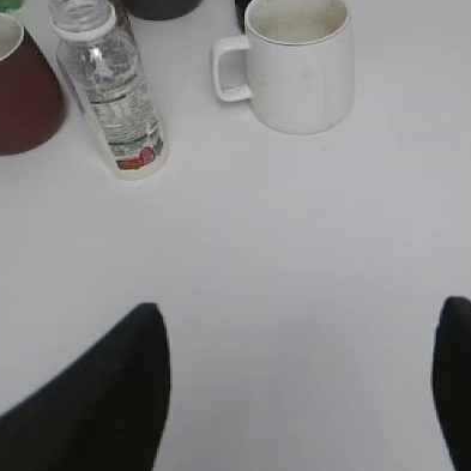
Query: Which way is the milk from the fingertips, left or right, and how far? A rough figure will do.
Result: 119 mm left
